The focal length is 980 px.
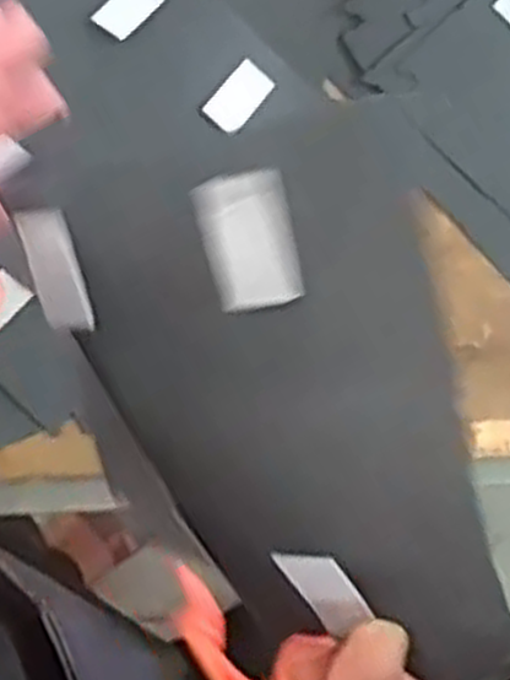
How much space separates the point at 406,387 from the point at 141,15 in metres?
0.273

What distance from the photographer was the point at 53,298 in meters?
0.301

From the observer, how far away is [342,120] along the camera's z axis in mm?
486

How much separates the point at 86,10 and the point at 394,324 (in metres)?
0.273

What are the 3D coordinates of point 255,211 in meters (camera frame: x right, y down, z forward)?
(0.000, -0.035, 0.268)

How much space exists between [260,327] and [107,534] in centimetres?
104.6

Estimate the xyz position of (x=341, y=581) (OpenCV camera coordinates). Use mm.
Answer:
(24, 66, 283)

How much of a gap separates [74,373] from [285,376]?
223mm

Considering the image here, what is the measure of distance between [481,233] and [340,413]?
23.6cm

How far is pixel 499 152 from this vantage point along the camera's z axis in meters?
0.482

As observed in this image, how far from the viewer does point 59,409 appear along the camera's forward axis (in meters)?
0.480

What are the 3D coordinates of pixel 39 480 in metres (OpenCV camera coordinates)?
(-0.104, 0.067, 0.487)

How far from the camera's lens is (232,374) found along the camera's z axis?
282 mm

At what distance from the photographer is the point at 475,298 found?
482mm

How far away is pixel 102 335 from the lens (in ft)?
0.989

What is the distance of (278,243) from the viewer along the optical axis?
27.0 cm

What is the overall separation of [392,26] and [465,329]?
155 millimetres

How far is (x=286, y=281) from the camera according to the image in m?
0.273
